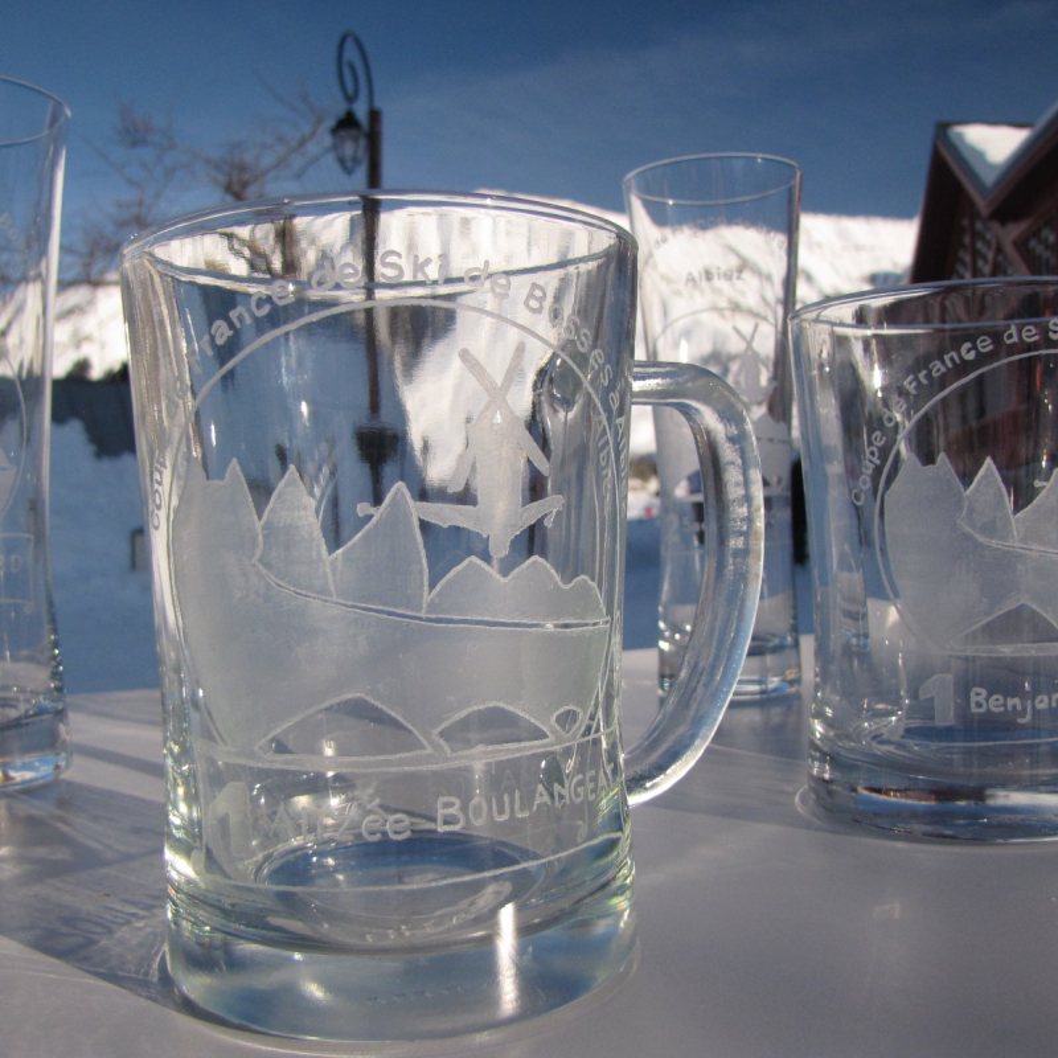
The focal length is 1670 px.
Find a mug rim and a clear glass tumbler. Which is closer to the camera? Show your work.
Mug rim: at (363, 196), depth ~ 28.4 cm
Clear glass tumbler: at (739, 341), depth ~ 60.5 cm
Comparison: 28.4 < 60.5
Closer to the camera: mug rim
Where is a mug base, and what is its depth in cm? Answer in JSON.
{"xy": [409, 979], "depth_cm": 27.6}
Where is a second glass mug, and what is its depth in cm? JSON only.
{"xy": [407, 602], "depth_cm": 28.1}
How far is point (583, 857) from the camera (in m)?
0.30
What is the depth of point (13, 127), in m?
0.45
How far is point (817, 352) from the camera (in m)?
0.40
